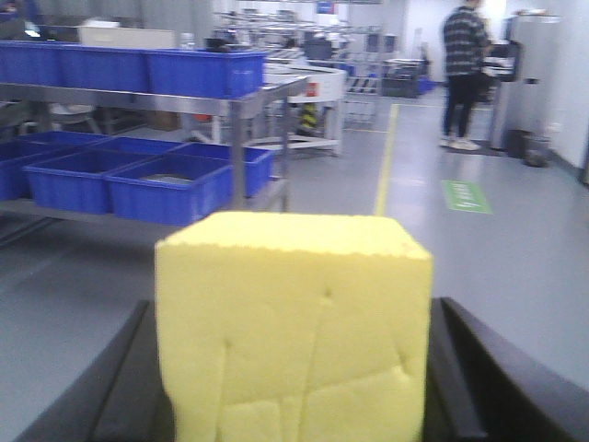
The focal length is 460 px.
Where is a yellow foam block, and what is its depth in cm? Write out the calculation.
Pixel: (293, 317)
Edges: (157, 327), (427, 327)
Apparent size = 427 - 157 = 270 px
Actual size ~ 4.8 cm
Depth = focal length * actual size / apparent size = 460 * 4.8 / 270 = 8.2 cm
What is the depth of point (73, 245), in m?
2.411
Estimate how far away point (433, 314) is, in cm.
9.9
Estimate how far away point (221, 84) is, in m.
1.643
